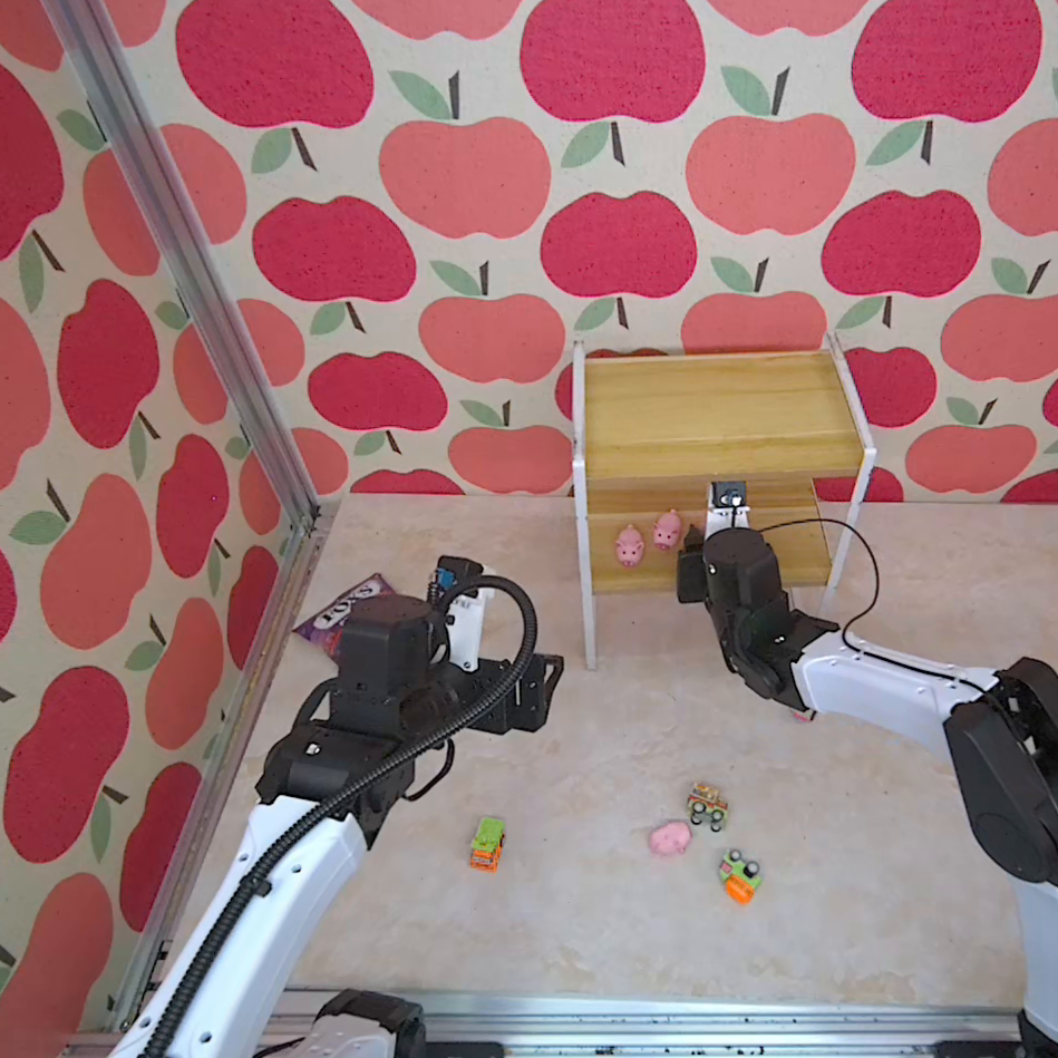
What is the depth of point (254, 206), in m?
0.92
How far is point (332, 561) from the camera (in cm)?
118.1
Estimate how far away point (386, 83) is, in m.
0.84
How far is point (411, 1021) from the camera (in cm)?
68.2
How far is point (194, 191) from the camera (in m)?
0.90
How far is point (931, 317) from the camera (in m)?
1.04
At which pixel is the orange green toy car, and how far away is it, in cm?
(486, 848), 87.8 cm
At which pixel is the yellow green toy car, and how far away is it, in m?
(706, 805), 0.903 m
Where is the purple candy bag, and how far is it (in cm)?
(326, 627), 106.2 cm
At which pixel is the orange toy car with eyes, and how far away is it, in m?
(740, 876), 0.860 m
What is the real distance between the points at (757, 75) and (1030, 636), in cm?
76.0
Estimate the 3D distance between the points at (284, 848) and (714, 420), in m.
0.57
